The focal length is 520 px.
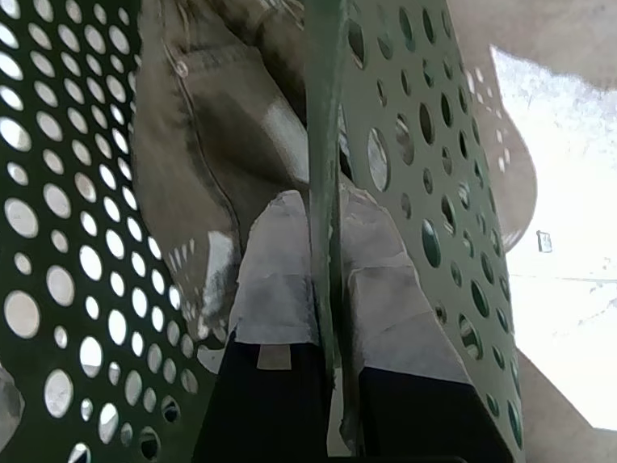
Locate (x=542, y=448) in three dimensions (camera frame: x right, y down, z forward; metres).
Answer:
(0.217, 0.202, 0.498)

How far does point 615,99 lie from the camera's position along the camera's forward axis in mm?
393

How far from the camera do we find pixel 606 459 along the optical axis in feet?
1.606

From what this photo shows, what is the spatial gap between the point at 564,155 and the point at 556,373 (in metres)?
0.195

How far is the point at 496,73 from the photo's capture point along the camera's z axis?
15.89 inches

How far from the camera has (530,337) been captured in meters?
0.467

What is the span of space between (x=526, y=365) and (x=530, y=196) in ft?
0.508

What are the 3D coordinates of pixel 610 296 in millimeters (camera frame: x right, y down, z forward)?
(248, 54, 442)

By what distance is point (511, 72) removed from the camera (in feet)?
1.317

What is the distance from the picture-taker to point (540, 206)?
0.430 metres

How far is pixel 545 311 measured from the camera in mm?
459

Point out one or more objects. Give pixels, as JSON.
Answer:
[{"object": "clothes", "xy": [209, 120]}]

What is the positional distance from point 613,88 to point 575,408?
278 millimetres

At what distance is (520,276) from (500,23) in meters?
0.206

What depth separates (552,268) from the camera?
445 mm
